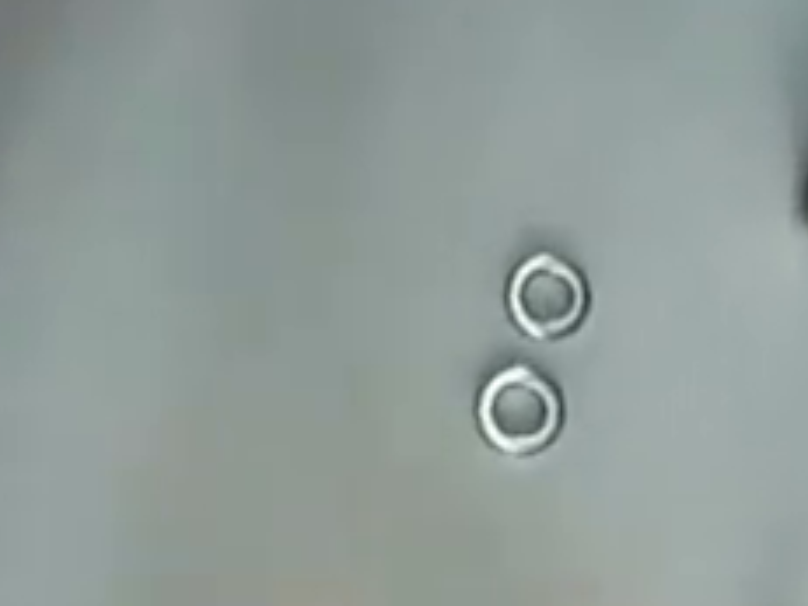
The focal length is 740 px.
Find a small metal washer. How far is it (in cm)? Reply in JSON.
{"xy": [512, 380], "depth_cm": 15.7}
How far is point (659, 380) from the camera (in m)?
0.156
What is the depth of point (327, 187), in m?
0.168
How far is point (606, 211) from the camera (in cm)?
16.6
